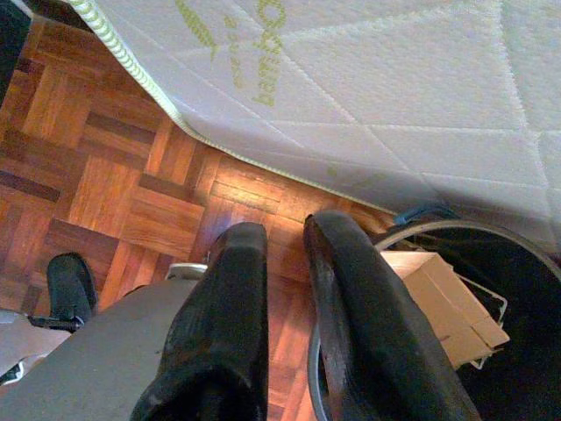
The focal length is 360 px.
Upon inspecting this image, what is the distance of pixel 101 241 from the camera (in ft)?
2.194

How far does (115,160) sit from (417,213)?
557 millimetres

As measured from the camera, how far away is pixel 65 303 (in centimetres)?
63.2

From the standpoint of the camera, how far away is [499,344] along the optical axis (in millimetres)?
342

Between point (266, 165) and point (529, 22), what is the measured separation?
0.508 meters

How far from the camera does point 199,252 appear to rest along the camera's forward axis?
666 mm

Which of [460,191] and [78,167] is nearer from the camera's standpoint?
[460,191]

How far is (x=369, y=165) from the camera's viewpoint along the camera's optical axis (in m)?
0.339

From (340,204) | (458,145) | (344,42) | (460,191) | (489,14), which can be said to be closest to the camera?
(489,14)

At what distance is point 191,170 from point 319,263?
611 mm

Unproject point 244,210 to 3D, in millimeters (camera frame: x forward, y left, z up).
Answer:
(662, 68, -8)

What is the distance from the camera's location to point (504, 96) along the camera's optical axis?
0.164m

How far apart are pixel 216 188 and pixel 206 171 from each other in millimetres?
36

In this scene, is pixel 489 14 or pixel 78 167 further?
pixel 78 167

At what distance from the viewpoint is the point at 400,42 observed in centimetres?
15.4

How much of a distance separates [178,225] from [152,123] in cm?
19.8

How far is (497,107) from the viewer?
0.174 metres

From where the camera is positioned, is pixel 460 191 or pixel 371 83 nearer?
pixel 371 83

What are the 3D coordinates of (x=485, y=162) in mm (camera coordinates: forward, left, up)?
(241, -139, 30)

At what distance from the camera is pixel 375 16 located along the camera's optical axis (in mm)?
144

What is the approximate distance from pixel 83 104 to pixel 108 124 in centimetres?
5.9

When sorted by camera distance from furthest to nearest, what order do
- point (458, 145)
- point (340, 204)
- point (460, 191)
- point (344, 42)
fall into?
point (340, 204)
point (460, 191)
point (458, 145)
point (344, 42)

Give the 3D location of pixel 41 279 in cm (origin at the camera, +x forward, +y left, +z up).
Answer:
(67.1, 45.4, -13.8)
